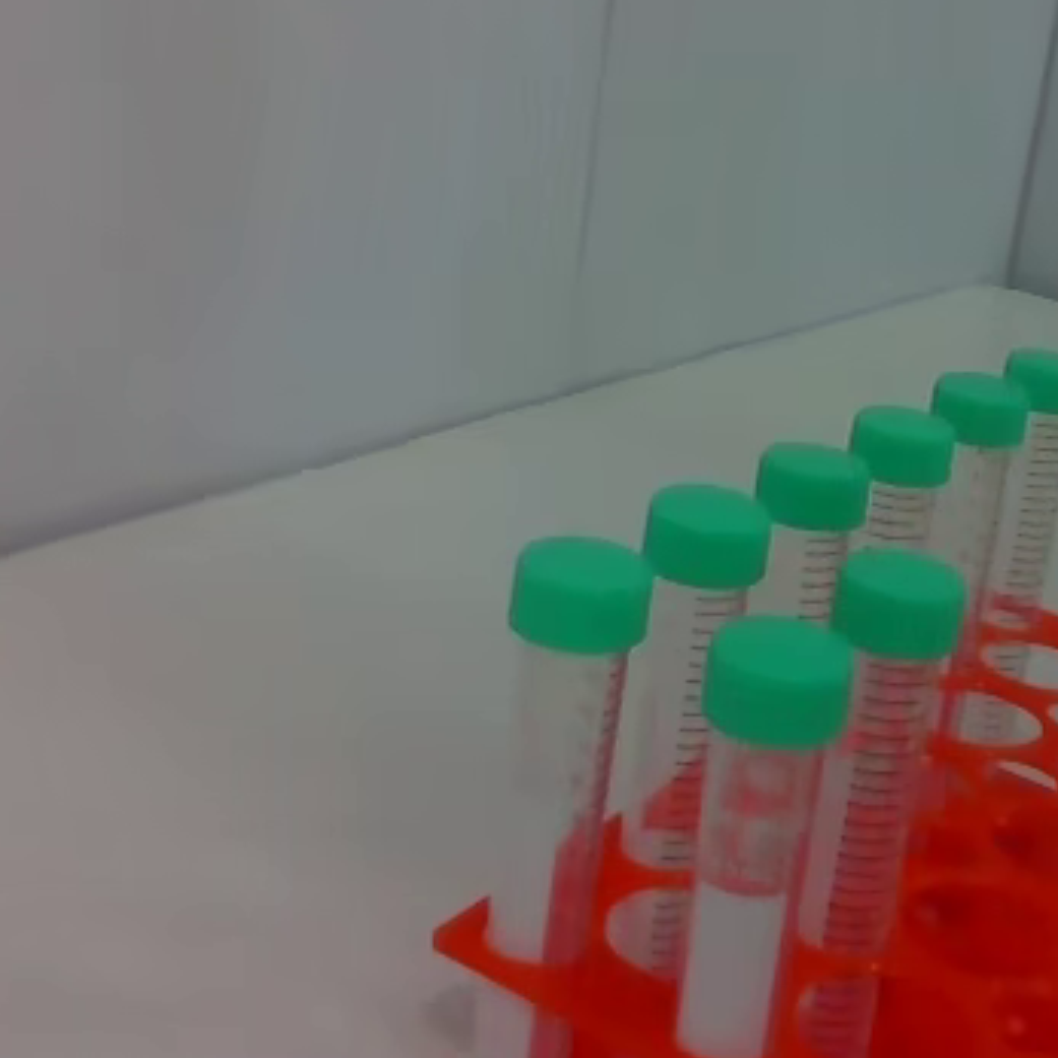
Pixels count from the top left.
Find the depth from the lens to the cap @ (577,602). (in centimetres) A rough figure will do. About 28 cm from the camera.
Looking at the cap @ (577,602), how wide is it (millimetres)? It measures about 21 mm.
